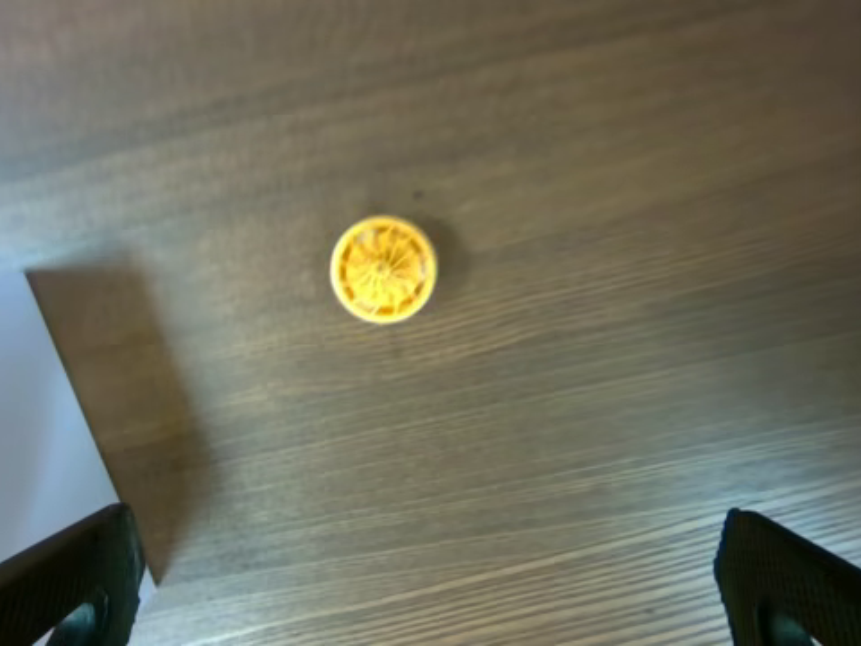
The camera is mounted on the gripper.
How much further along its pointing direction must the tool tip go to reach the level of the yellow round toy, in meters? Roughly 0.199 meters.
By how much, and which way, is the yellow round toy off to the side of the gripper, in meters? 0.024 meters left.
